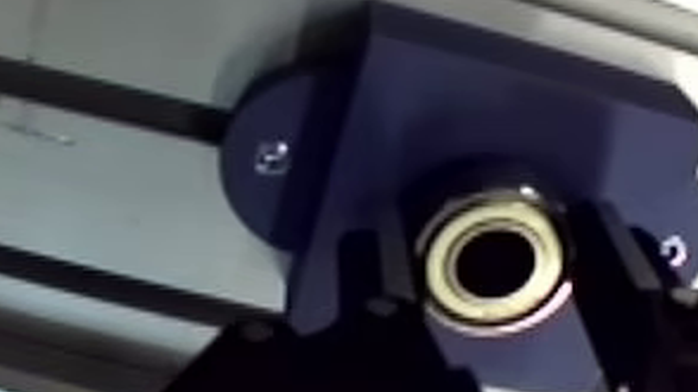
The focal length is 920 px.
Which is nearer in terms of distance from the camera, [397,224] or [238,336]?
[238,336]

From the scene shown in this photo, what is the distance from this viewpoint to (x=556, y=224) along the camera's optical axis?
0.176 m

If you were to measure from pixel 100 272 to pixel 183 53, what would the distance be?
66mm

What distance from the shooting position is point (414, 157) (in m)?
0.179

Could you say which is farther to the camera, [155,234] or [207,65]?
[155,234]

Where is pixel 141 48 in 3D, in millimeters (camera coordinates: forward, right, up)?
(193, -45, 32)

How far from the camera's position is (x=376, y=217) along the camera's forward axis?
0.607ft

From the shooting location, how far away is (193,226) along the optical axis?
0.704ft

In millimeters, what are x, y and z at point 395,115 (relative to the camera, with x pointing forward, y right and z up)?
(175, 9, 15)

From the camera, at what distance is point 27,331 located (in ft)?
0.755

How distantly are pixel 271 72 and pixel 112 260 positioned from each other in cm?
6.4

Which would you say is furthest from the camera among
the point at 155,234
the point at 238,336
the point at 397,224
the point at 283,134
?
the point at 155,234

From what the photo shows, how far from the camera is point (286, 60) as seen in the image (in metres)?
0.195

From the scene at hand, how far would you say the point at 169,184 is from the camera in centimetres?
20.9

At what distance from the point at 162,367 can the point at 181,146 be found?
0.215 ft

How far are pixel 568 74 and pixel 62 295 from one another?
135 millimetres

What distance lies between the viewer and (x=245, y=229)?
215mm
